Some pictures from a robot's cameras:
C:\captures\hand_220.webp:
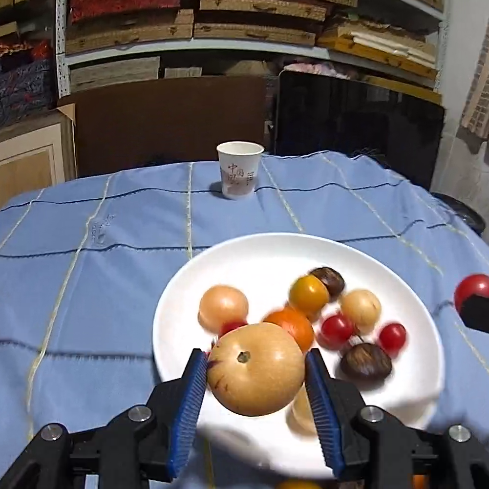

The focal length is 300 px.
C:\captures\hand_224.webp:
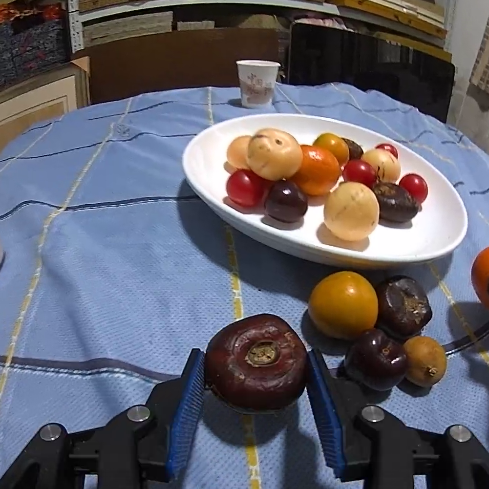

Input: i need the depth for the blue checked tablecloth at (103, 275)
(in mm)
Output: 184 millimetres
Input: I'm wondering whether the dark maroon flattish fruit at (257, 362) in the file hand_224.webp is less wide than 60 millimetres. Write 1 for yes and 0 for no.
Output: 1
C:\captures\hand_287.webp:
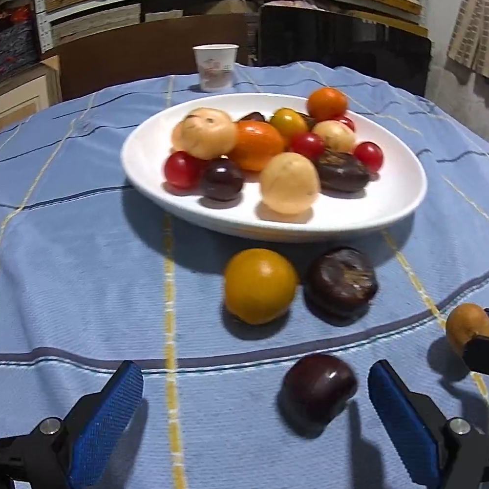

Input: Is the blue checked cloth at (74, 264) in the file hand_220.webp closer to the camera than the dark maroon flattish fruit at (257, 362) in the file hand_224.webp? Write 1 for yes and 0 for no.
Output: 0
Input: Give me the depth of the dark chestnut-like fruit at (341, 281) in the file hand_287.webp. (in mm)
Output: 153 millimetres
